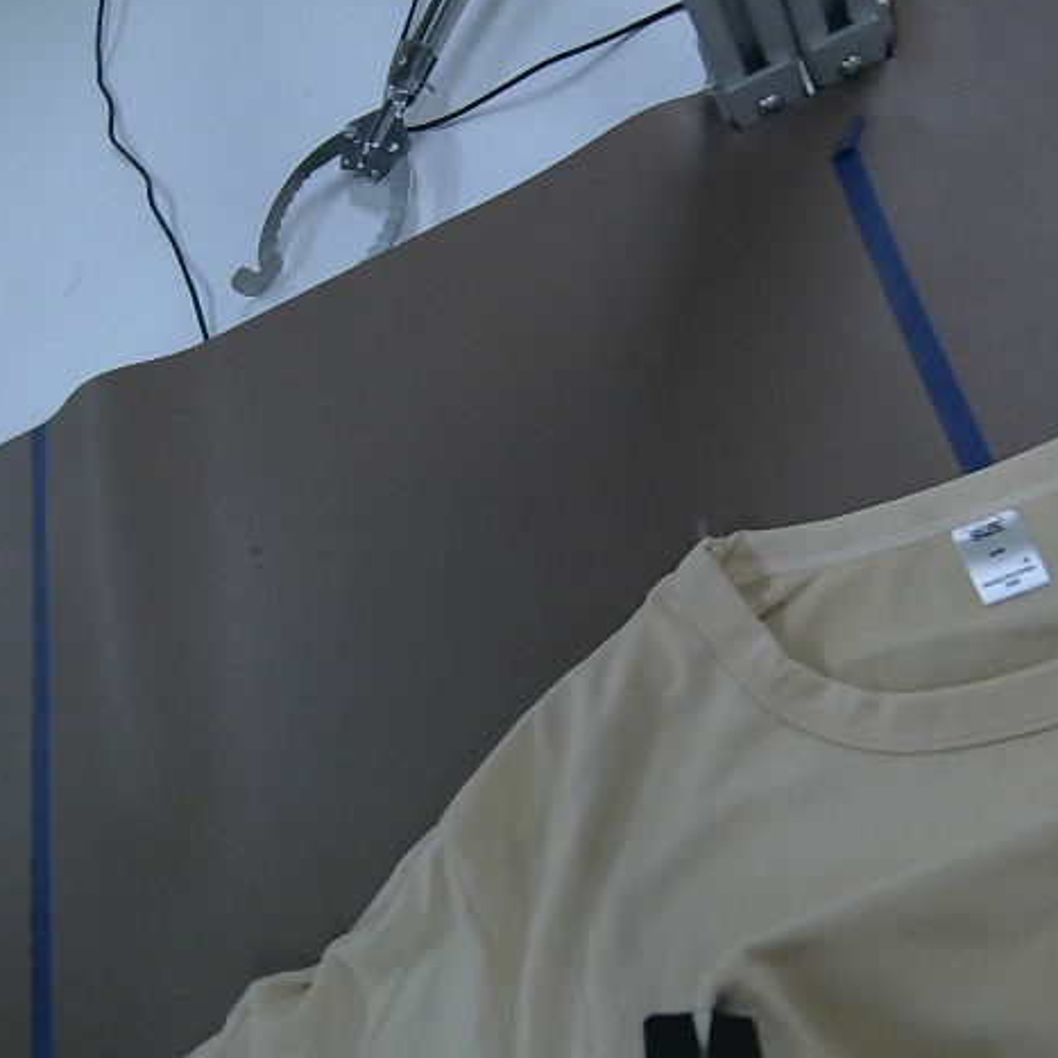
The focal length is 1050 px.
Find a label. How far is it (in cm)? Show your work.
Position in the image: (1007, 569)
Edges: (984, 519), (1018, 595)
Size in the image = sqrt((1018 - 984)**2 + (595 - 519)**2) = 83 px
Actual size ~ 2.6 cm
Depth = focal length * actual size / size in the image = 1050 * 2.6 / 83 = 32.9 cm
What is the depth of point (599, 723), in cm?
35.5
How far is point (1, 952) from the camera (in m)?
0.422
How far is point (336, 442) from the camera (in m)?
0.442
